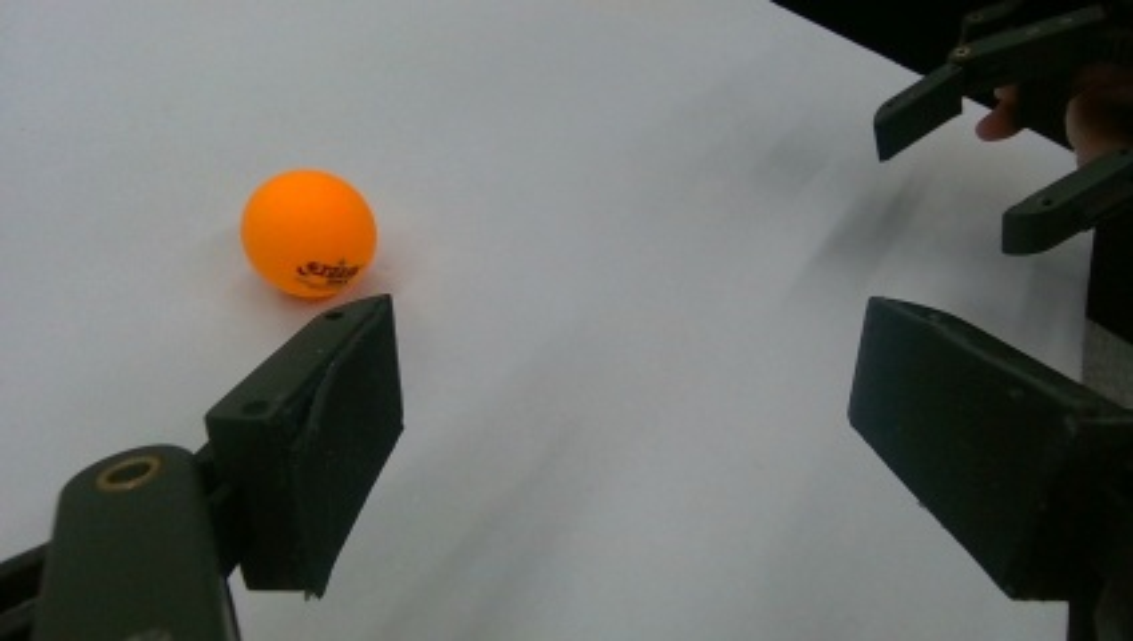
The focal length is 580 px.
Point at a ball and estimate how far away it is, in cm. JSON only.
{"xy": [308, 233], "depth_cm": 17.1}
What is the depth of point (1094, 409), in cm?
6.3
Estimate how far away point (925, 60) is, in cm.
54.6
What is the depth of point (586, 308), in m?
0.220
